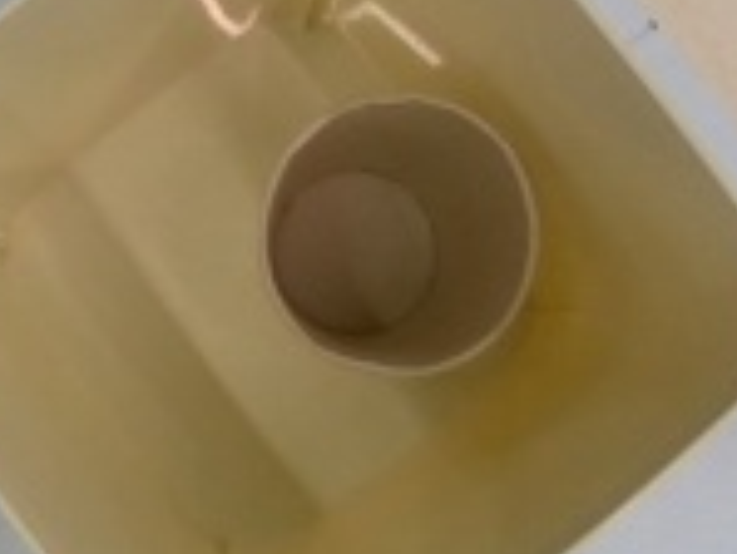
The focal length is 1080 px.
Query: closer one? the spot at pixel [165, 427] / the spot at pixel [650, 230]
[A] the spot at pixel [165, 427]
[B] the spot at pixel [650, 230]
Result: [B] the spot at pixel [650, 230]
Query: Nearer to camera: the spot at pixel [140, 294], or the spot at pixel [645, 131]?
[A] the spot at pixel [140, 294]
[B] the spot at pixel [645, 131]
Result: [B] the spot at pixel [645, 131]
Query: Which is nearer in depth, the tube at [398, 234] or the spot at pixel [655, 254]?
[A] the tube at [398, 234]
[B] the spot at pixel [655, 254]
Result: [B] the spot at pixel [655, 254]
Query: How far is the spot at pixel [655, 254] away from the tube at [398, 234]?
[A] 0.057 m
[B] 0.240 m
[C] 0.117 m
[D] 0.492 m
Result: [C] 0.117 m
